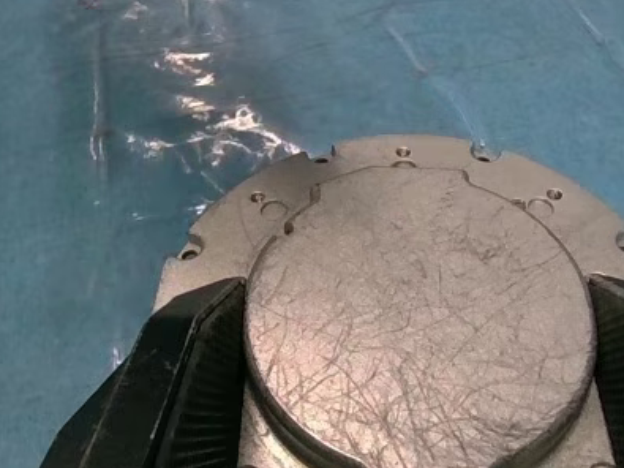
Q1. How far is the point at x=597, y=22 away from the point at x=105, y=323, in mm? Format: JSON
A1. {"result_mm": 184}

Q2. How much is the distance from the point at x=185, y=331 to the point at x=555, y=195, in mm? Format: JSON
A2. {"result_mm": 76}

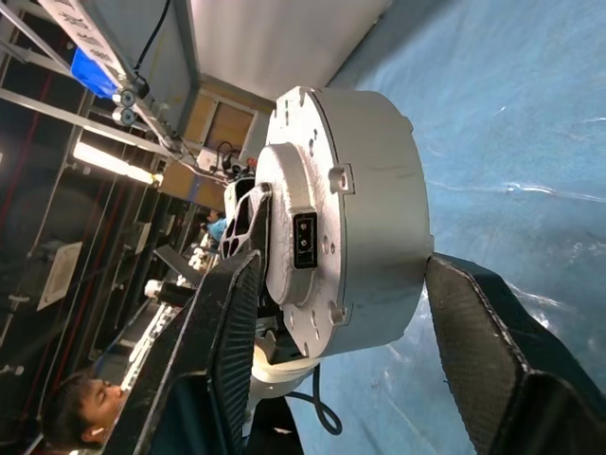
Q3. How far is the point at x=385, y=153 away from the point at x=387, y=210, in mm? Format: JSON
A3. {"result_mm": 16}

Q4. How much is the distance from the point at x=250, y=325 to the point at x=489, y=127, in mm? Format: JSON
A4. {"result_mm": 260}

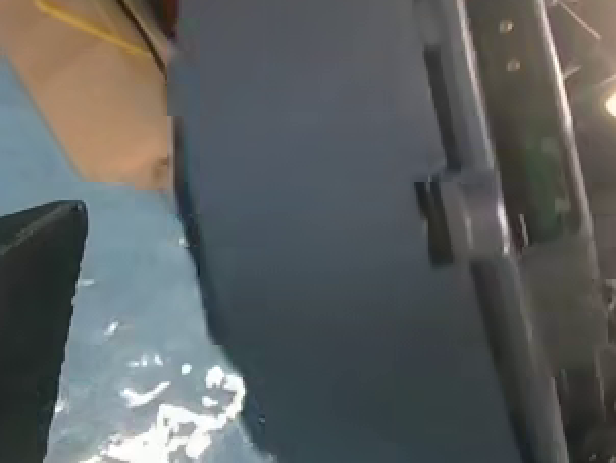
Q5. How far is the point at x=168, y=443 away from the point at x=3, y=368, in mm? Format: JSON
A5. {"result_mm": 292}

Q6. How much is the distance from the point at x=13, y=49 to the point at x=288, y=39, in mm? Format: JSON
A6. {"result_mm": 434}

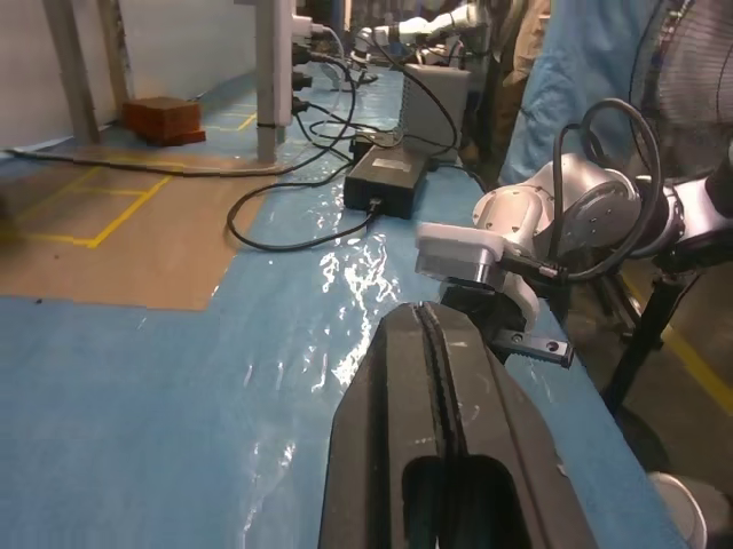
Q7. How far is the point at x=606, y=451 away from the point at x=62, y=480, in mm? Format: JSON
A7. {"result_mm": 356}

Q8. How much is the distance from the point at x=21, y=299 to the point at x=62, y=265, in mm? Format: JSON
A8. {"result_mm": 60}

